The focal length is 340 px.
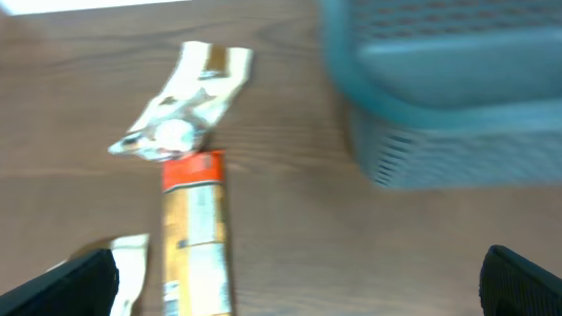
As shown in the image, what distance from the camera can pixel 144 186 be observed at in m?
0.509

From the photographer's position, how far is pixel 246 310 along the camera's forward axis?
16.99 inches

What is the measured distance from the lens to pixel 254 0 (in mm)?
631

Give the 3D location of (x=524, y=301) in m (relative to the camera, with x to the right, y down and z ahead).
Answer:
(0.056, 0.033, 0.079)

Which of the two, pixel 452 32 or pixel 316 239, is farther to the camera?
pixel 452 32

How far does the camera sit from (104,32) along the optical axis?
643 mm

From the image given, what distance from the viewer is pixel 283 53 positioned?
22.71 inches

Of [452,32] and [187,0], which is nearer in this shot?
[452,32]

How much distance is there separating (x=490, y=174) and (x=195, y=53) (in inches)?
18.85

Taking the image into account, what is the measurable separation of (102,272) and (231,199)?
39.8 centimetres

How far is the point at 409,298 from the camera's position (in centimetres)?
41.7

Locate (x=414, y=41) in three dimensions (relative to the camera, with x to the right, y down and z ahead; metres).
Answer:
(0.203, -0.177, 0.514)

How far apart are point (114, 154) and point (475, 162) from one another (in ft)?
1.630

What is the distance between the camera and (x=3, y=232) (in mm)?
507

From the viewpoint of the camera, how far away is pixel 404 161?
329 mm

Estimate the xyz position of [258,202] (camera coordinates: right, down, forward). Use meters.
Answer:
(-0.031, 0.062, 0.482)

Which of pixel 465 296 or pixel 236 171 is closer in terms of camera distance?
pixel 465 296

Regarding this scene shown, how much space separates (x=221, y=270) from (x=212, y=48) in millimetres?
375

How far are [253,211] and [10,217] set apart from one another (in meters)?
0.376

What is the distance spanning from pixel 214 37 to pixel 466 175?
46.0 cm

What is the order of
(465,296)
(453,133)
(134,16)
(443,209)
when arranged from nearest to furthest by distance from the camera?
1. (453,133)
2. (465,296)
3. (443,209)
4. (134,16)

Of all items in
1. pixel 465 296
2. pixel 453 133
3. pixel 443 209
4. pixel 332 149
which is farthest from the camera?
pixel 332 149

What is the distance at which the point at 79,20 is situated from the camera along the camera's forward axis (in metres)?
0.663
